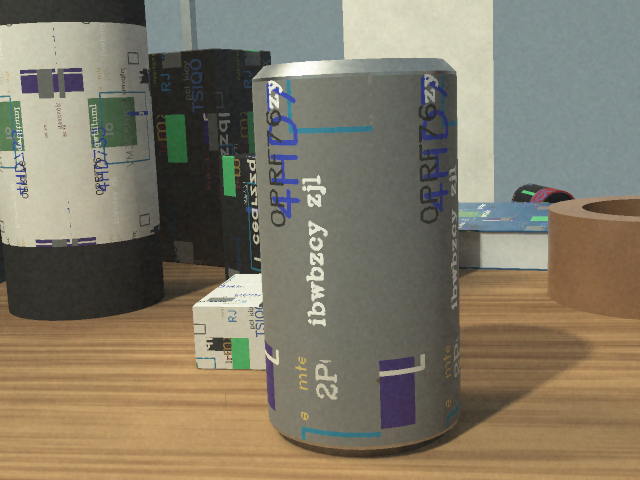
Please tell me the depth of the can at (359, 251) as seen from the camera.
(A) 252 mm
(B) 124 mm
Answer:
A
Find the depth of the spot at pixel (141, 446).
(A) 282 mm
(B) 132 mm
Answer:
A
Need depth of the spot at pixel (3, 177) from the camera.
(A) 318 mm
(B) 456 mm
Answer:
B
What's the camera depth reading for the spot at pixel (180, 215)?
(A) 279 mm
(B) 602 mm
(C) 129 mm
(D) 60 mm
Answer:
B
